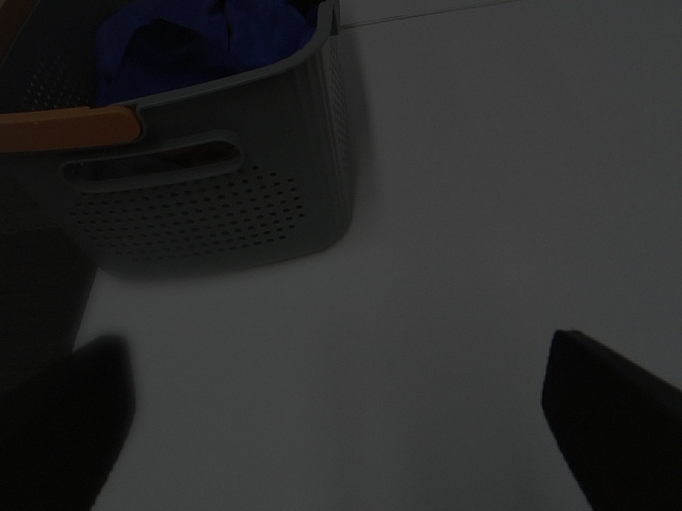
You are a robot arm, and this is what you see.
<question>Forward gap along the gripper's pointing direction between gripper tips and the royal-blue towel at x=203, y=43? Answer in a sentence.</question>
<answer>Only counting the approach direction, the royal-blue towel at x=203, y=43 is forward of the fingertip plane by 0.414 metres.</answer>
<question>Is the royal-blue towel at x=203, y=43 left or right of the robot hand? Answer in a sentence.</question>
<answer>Relative to the end effector, the royal-blue towel at x=203, y=43 falls on the left.</answer>
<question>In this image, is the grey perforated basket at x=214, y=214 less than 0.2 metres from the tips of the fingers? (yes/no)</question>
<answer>No.</answer>
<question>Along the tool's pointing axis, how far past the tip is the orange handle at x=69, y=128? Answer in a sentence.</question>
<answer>The fingertips would come level with the orange handle at x=69, y=128 after a forward move of 0.213 metres.</answer>
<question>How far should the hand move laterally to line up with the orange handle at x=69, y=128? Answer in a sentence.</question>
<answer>In the left-right direction, the orange handle at x=69, y=128 is displaced from the claw by 0.155 metres left.</answer>
